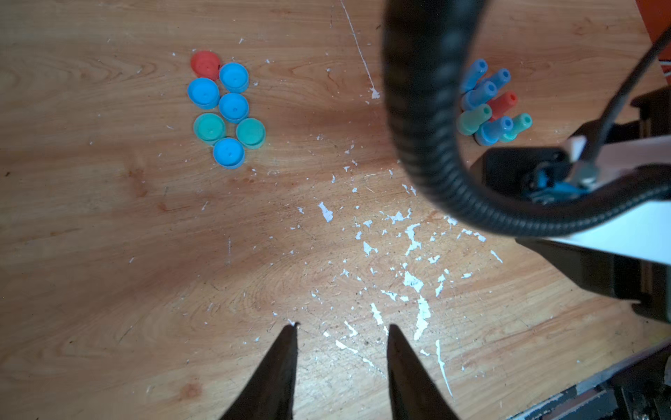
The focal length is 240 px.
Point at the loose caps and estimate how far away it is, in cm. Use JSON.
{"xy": [233, 107], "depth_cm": 22.5}
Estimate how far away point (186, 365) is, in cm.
18.9
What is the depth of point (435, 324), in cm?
24.0
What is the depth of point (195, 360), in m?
0.19
